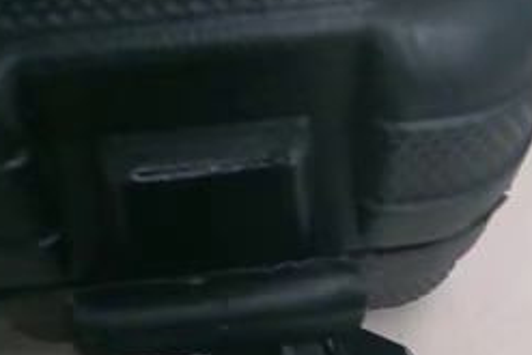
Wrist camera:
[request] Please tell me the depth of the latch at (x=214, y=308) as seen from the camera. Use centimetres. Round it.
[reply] 8 cm
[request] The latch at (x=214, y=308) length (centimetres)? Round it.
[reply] 3 cm
